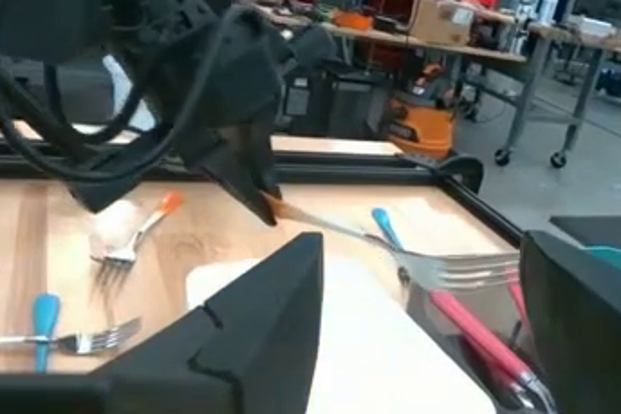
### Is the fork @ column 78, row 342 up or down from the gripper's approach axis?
down

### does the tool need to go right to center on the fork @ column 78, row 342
No

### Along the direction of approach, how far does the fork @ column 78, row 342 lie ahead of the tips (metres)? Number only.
0.251

